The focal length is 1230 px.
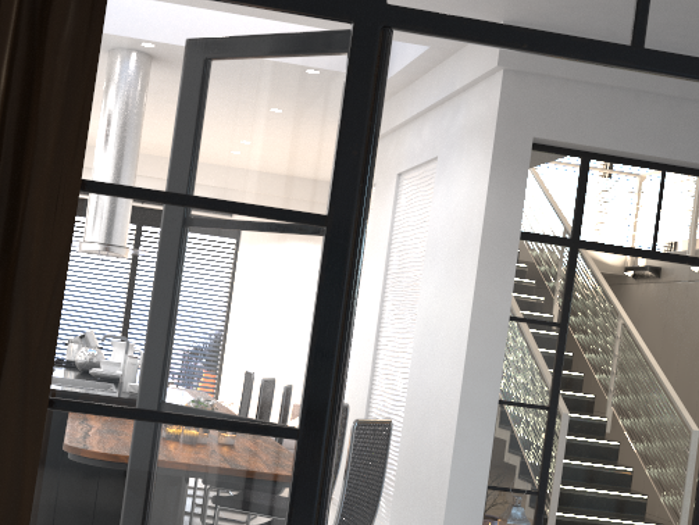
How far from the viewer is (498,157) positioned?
293 inches

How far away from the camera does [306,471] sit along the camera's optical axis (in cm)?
292

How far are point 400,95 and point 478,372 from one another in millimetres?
3097

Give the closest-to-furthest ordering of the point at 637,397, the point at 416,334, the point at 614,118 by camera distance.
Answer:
1. the point at 614,118
2. the point at 416,334
3. the point at 637,397

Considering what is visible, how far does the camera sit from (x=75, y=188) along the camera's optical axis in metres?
2.45

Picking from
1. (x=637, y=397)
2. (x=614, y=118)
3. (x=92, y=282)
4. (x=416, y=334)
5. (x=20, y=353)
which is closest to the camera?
(x=20, y=353)

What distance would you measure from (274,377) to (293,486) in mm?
265

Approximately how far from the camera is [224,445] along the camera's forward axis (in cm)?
289

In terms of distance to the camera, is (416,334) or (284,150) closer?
(284,150)

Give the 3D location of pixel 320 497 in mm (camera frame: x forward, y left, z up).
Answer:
(2915, 70, -560)

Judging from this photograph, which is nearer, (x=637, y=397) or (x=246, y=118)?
(x=246, y=118)

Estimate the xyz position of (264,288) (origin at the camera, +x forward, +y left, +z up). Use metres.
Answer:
(2.92, 0.20, -0.06)

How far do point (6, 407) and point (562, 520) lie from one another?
23.3ft

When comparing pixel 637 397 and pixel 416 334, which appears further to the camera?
pixel 637 397

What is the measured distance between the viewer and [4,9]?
2464 millimetres

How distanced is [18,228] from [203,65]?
0.69 metres

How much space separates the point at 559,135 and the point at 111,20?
501cm

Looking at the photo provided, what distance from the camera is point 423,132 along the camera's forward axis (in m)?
9.12

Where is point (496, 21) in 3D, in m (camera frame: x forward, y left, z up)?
(3.07, -0.35, 0.59)

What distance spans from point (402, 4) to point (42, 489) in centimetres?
144

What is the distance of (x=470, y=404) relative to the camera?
24.2 feet

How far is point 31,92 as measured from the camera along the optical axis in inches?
98.3

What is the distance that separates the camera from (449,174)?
326 inches
